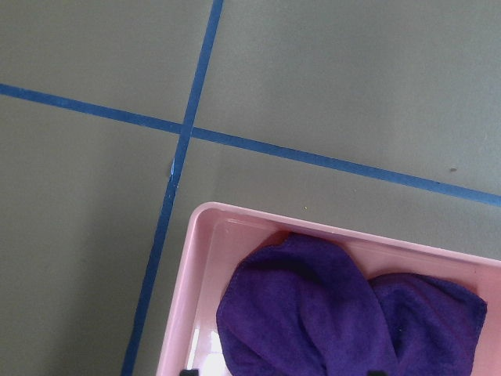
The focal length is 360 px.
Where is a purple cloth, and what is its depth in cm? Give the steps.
Location: (300, 312)
Edges: (220, 304), (484, 304)
Span in pixels = 484 - 220 = 264 px
Real span: about 24.5 cm
Distance from the camera = focal length * real span / span in pixels = 360 * 24.5 / 264 = 33.4 cm
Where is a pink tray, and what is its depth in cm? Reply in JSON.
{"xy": [225, 233], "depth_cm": 34.2}
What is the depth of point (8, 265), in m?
0.33
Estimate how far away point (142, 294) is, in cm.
33.6
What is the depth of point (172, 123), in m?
0.35
